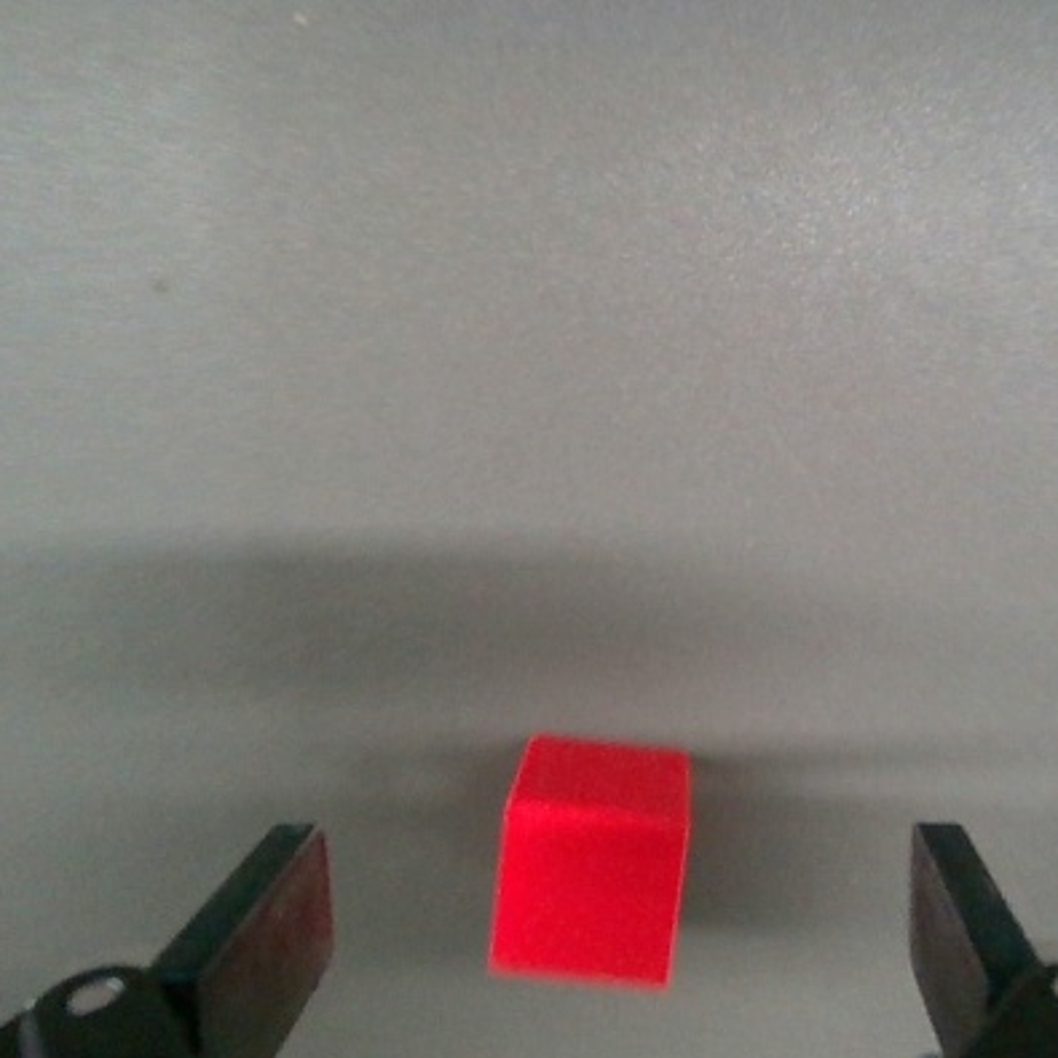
The red cube width? Answer in millimetres. -> 34
